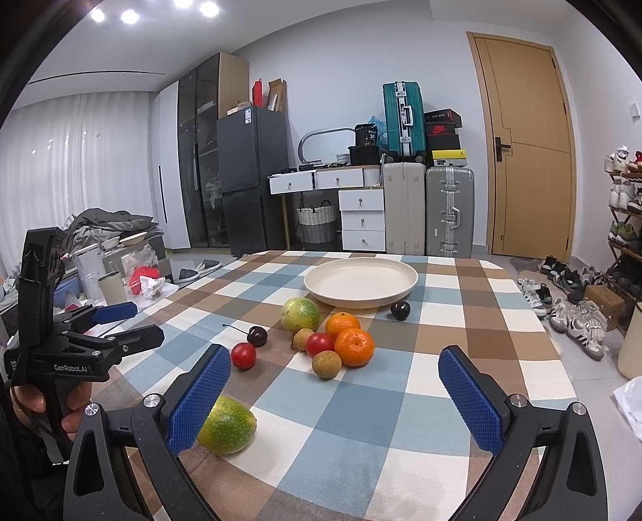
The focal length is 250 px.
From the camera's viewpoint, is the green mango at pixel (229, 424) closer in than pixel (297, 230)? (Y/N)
Y
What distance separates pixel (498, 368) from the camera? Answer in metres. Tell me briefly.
It's about 0.20m away.
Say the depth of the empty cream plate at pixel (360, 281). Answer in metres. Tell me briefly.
About 0.46m from the camera.
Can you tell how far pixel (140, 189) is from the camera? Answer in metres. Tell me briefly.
Depth: 2.84m.
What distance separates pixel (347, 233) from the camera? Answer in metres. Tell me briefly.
It's about 1.99m away.
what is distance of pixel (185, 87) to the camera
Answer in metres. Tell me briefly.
It's roughly 2.26m from the lens.
